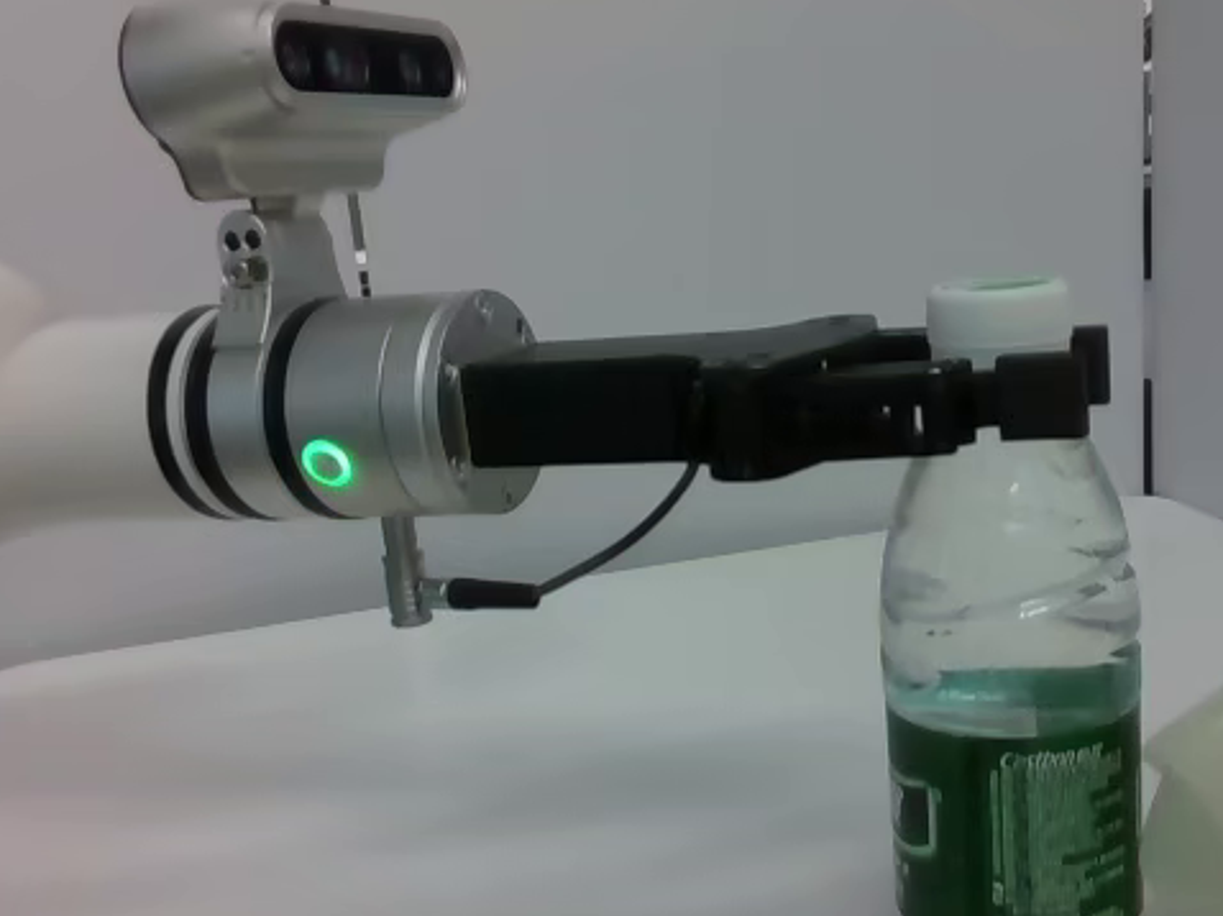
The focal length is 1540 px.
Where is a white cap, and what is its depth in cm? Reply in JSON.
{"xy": [981, 318], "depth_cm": 32.9}
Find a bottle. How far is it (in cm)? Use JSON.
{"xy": [1009, 584], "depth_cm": 33.7}
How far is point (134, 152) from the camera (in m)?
0.692
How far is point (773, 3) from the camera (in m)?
0.743
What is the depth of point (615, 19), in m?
0.728
